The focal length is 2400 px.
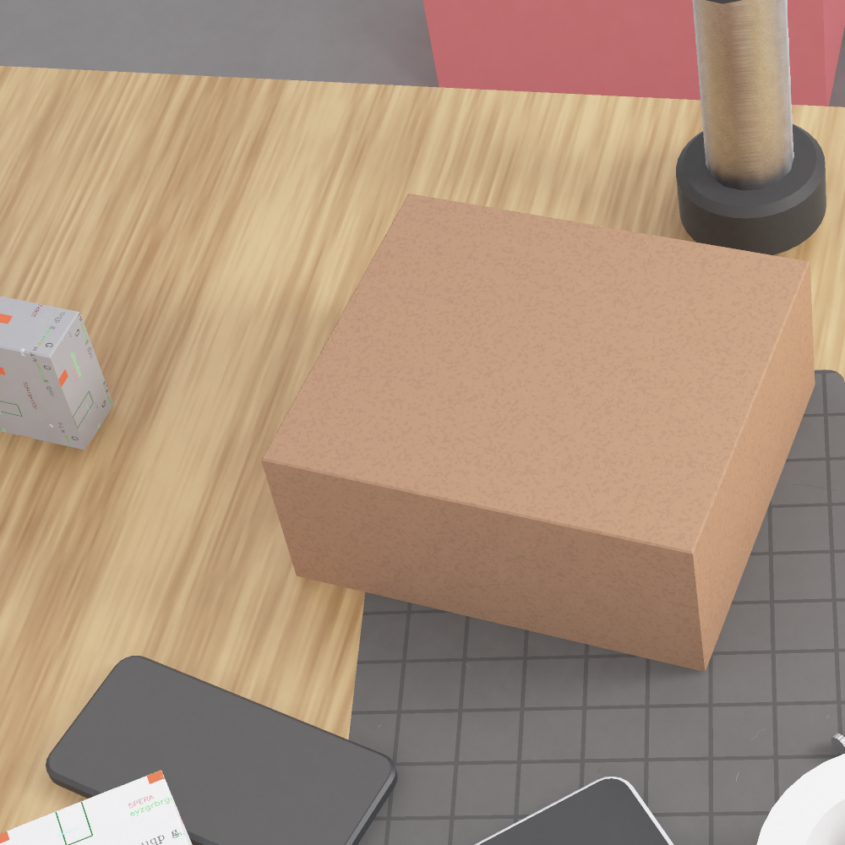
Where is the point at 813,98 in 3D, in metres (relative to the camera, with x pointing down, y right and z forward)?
(-0.317, 0.382, 2.349)

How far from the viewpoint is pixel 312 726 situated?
1.026 metres

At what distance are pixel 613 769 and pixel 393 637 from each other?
4.78 inches

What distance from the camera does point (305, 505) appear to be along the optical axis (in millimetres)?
1044

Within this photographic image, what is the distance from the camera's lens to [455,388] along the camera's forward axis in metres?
1.040

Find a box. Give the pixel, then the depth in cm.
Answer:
(548, 426), 101.8 cm

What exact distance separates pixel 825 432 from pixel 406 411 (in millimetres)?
203

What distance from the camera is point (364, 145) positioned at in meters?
1.279

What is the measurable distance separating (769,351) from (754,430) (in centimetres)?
3.5

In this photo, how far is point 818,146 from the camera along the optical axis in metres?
1.180

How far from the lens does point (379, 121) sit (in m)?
1.290

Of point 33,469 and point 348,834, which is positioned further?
point 33,469

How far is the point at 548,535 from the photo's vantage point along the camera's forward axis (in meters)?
0.991

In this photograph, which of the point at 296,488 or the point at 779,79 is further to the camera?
the point at 779,79

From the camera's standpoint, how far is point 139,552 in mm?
1115

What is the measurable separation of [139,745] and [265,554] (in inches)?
4.59

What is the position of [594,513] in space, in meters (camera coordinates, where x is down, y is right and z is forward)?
(0.037, 0.070, 0.983)

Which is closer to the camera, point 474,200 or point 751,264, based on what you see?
point 751,264
